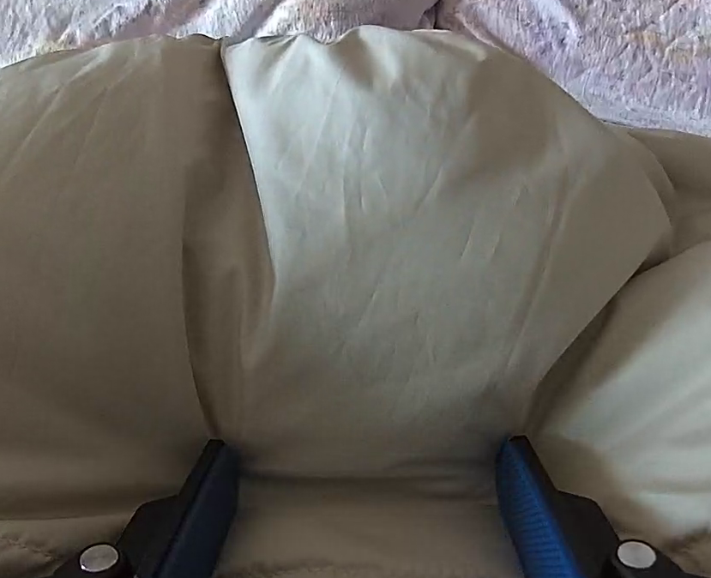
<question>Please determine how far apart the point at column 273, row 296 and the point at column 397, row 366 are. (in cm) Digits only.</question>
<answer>2.9</answer>
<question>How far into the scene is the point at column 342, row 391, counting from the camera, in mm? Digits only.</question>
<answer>106</answer>
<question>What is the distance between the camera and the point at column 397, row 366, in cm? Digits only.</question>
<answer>10.5</answer>
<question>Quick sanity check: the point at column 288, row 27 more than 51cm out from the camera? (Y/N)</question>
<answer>N</answer>
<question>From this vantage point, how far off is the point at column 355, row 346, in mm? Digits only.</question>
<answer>105</answer>
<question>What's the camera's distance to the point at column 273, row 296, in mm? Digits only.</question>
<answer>105</answer>
